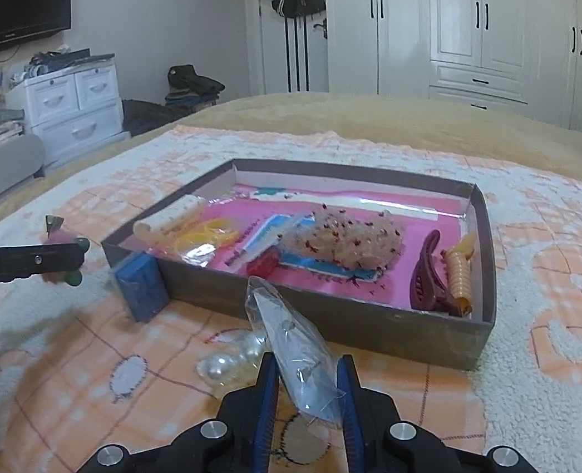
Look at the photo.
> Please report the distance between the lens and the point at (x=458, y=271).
229mm.
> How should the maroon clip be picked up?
Grip it gently around its middle and lift it straight up so it doesn't catch on the things beside it.
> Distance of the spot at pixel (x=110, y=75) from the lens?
1440mm.
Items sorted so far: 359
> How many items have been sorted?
359 items
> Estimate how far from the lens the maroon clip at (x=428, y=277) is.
203mm.
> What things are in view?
Open box, clips, small blue item, grippers, tablecloth, white cabinets
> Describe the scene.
An open grey box with a pink interior sits on a patterned tablecloth, filled with small colourful items. A dark gripper in front holds a pale, crinkled item, and another dark gripper reaches in from the left. White cabinets and drawers stand in the background.
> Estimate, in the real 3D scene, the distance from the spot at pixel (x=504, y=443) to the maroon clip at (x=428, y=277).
113mm.
